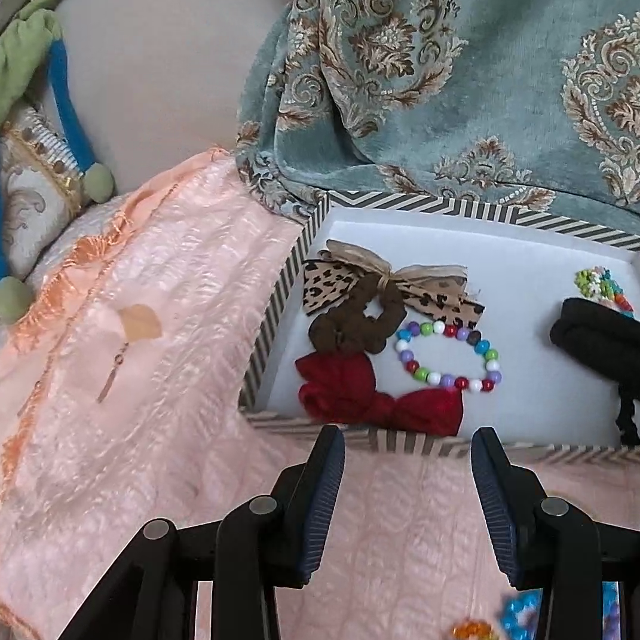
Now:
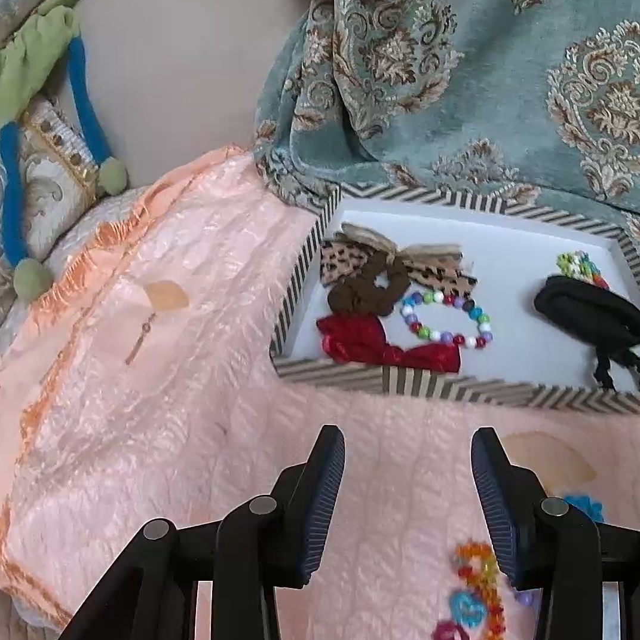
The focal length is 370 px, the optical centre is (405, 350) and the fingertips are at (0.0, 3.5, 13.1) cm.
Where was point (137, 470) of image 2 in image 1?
[107, 531]
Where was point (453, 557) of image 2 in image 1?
[447, 637]
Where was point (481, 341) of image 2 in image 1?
[487, 384]
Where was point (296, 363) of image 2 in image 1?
[269, 418]
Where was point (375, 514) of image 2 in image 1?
[362, 590]
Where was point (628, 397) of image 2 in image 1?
out of view
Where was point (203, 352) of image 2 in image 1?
[171, 398]
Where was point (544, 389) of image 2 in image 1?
[561, 450]
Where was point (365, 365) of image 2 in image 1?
[348, 426]
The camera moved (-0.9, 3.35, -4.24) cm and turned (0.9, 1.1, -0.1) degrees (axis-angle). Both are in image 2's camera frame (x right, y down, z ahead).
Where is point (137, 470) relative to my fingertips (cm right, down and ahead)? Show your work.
In image 1: (107, 531)
Lens distortion: too large to triangulate
Depth ~ 18.5 cm
Right of the camera ~ -17.5 cm
Down from the camera ~ 7.8 cm
Offset = (right, down, depth) - fingertips = (-17.5, 7.8, 18.5) - (0.0, 3.5, 13.1) = (-17.5, 4.3, 5.4) cm
Would the fingertips close on that exact spot? no
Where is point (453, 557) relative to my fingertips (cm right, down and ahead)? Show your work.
In image 1: (447, 637)
Lens distortion: too large to triangulate
Depth ~ 19.5 cm
Right of the camera ~ 2.8 cm
Down from the camera ~ 12.3 cm
Offset = (right, down, depth) - fingertips = (2.8, 12.3, 19.5) - (0.0, 3.5, 13.1) = (2.8, 8.8, 6.4) cm
Would the fingertips close on that exact spot? no
